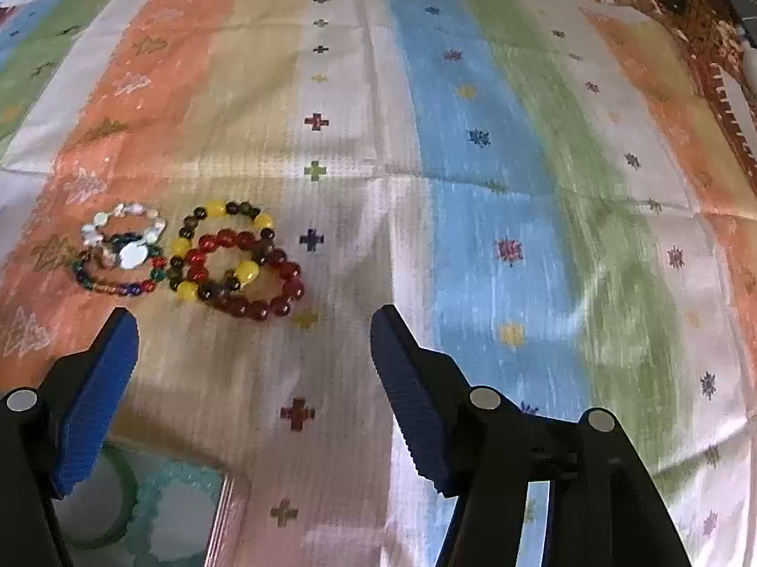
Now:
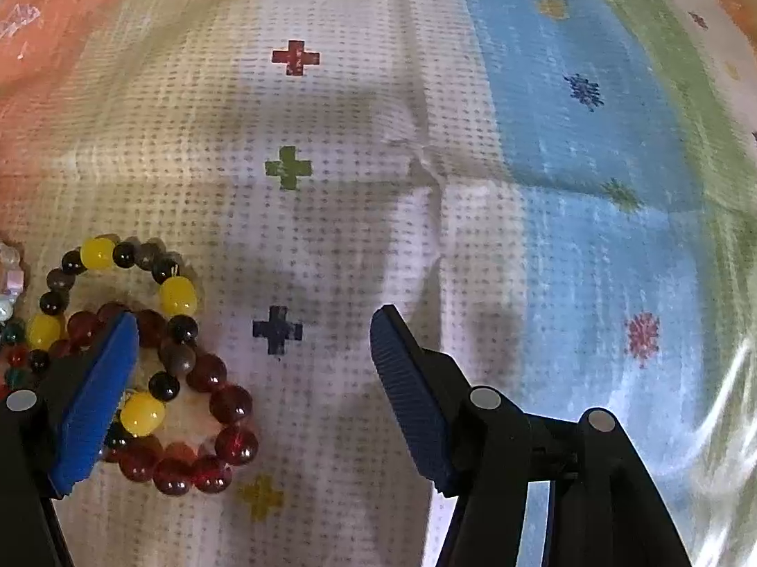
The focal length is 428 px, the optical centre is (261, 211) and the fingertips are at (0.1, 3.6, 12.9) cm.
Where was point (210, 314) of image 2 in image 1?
[278, 233]
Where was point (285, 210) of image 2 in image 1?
[313, 189]
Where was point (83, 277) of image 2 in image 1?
[204, 221]
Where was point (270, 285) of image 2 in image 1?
[308, 221]
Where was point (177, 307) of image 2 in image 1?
[263, 226]
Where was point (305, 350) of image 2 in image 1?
[325, 247]
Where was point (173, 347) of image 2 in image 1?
[261, 244]
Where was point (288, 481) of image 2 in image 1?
[320, 308]
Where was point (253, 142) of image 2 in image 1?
[297, 159]
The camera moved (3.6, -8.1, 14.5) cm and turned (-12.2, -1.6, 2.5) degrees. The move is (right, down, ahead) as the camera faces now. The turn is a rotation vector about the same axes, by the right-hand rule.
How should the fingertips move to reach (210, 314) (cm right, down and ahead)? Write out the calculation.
Match in image 1: (278, 233)
Lens distortion: small
Corrected for the turn = (278, 233) rotated by (12.2, 1.6, -2.5) degrees = (289, 140)
Disparity in y = 140 - 314 = -174 px
Pixels from centre = 140 - 211 = -71 px
Depth = (focal length * move down - pixels from centre * move ahead) / disparity = (428 * (-8.1) - (-71) * 14.5) / (-174) = (-3466.8 - (-1029.5)) / (-174) = -2437.3 / (-174) = 14.0 cm
Right of the camera = (x - centre x) * depth / focal length = (210 - 261) * 14.0 / 428 = -1.7 cm
Down from the camera = (y - centre y) * depth / focal length = (314 - 211) * 14.0 / 428 = 3.4 cm
Offset = (right, down, depth) - fingertips = (-1.7, 3.4, 14.0) - (0.1, 3.6, 12.9) = (-1.8, -0.2, 1.1) cm
Between the fingers? maybe
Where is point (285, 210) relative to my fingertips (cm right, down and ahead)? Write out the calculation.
Match in image 1: (313, 189)
Lens distortion: small
Corrected for the turn = (313, 189) rotated by (12.2, 1.6, -2.5) degrees = (324, 92)
Disparity in y = 92 - 210 = -118 px
Pixels from centre = 92 - 211 = -119 px
Depth = (focal length * move down - pixels from centre * move ahead) / disparity = (428 * (-8.1) - (-119) * 14.5) / (-118) = (-3466.8 - (-1725.5)) / (-118) = -1741.3 / (-118) = 14.8 cm
Right of the camera = (x - centre x) * depth / focal length = (285 - 261) * 14.8 / 428 = 0.8 cm
Down from the camera = (y - centre y) * depth / focal length = (210 - 211) * 14.8 / 428 = 0.0 cm
Offset = (right, down, depth) - fingertips = (0.8, 0.0, 14.8) - (0.1, 3.6, 12.9) = (0.7, -3.6, 1.9) cm
Between the fingers? no
